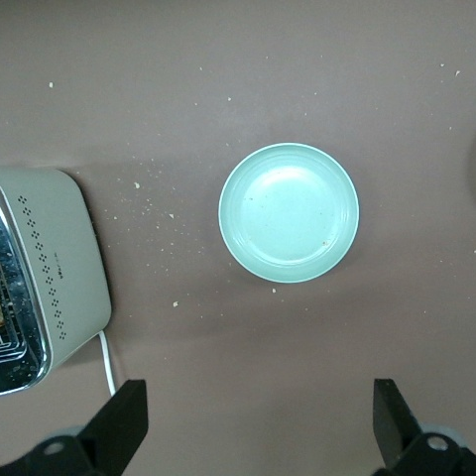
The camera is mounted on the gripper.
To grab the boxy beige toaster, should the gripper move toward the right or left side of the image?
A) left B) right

A

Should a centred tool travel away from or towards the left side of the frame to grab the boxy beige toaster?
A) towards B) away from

A

